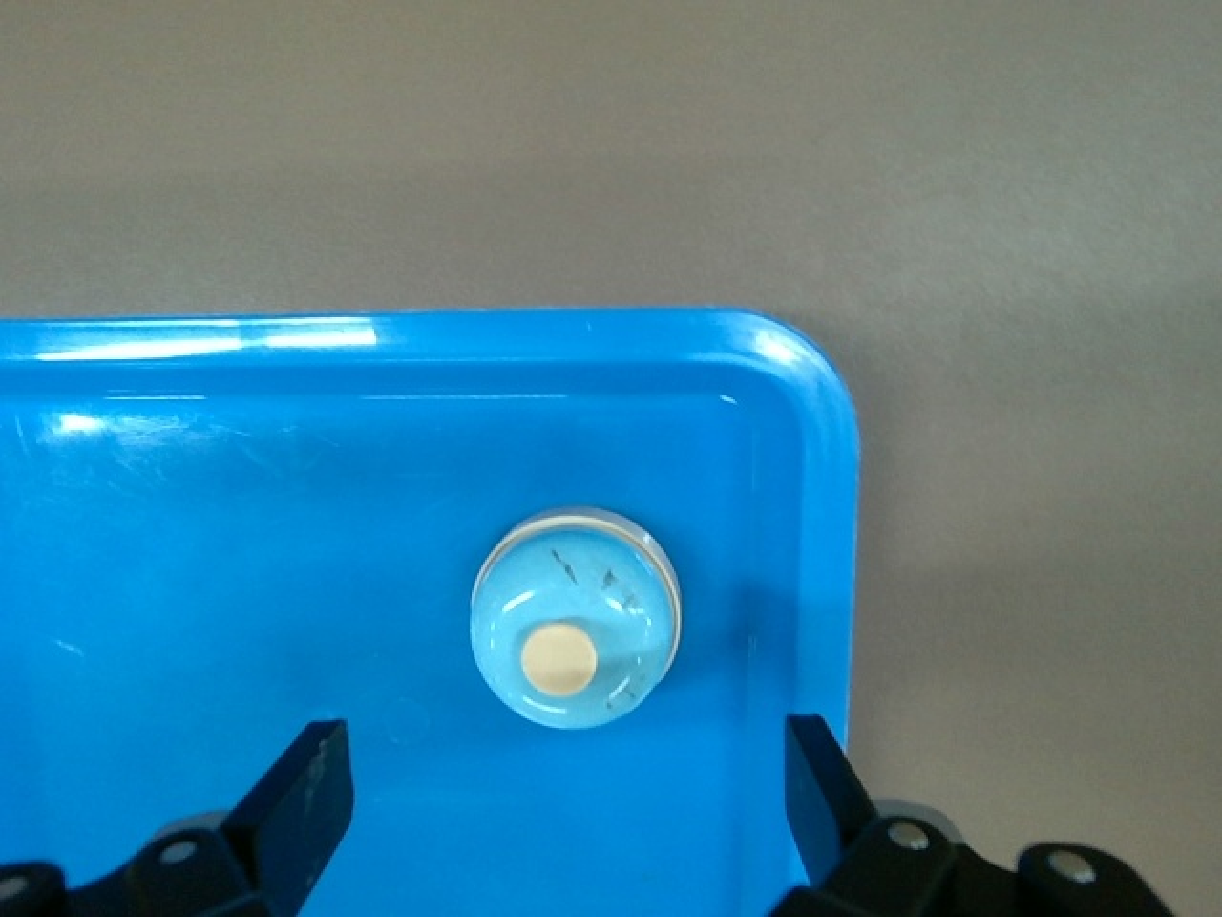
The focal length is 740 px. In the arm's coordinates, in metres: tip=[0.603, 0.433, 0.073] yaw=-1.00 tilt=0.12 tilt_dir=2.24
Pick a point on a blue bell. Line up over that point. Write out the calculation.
Blue bell: pixel (575, 616)
Going straight down, the gripper lands at: (585, 676)
Error right in the picture ≈ -0.002 m
Error up in the picture ≈ 0.015 m
Picture right, in the arm's axes = (cos(yaw), sin(yaw)) = (cos(-1.00), sin(-1.00)) = (0.540, -0.841)
Picture up, in the arm's axes = (-sin(yaw), cos(yaw)) = (0.841, 0.540)
Move = error right × picture right + error up × picture up = -0.002 × (0.540, -0.841) + 0.015 × (0.841, 0.540) = (0.012, 0.010) m
Goal = tip + move = (0.603, 0.433) + (0.012, 0.010) = (0.615, 0.443) m
Length of the move = √(0.012² + 0.010²) = 0.016 m
Lined up before moving (within 0.02 m)? 0.016 < 0.02, so yes
